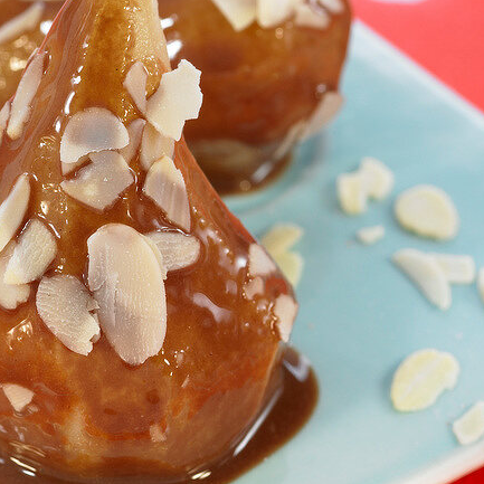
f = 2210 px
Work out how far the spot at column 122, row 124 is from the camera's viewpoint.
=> roughly 0.348 m
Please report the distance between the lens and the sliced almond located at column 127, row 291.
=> roughly 0.354 m
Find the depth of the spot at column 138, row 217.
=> roughly 0.354 m
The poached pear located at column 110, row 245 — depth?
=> roughly 0.352 m
